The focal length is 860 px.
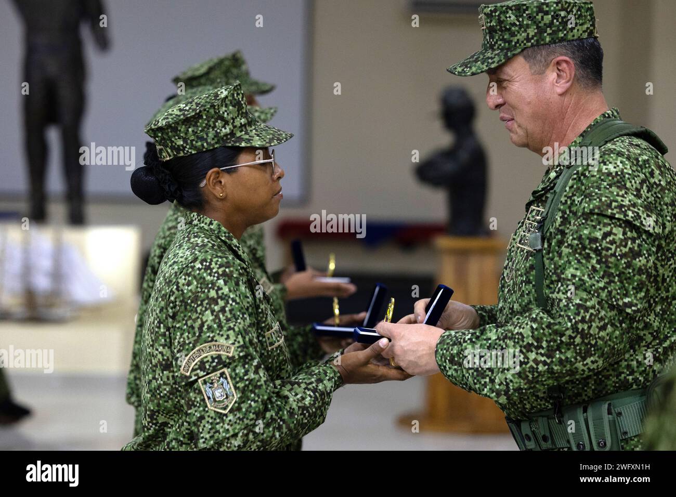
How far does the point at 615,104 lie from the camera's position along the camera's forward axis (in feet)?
33.4

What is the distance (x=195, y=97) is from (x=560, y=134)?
0.83 meters

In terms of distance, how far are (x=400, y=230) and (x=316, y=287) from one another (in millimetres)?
6770

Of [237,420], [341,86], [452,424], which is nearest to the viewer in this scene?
[237,420]

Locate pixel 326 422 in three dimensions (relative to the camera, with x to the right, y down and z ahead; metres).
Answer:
(-0.08, 1.17, 5.80)

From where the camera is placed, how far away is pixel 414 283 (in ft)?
30.9

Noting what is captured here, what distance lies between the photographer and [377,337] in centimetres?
207

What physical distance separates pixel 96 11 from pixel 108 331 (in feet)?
10.3

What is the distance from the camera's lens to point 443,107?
6387mm

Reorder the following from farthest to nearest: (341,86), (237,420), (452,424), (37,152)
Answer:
(341,86)
(37,152)
(452,424)
(237,420)

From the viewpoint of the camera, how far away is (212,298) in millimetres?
1729

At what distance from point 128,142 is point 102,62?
3.14ft

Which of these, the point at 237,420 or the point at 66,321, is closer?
the point at 237,420

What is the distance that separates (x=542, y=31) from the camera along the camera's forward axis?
1904 mm

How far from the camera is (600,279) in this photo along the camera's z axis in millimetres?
1688

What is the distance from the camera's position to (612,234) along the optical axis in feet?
5.55

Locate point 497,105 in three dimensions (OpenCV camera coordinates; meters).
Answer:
(0.38, -0.34, 2.03)

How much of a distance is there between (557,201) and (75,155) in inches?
245

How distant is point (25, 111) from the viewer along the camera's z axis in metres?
7.44

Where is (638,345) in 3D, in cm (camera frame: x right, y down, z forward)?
(63, 20, 181)

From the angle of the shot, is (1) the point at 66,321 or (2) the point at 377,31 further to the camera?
(2) the point at 377,31

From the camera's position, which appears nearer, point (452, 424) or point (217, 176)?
point (217, 176)

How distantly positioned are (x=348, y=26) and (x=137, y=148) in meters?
2.83
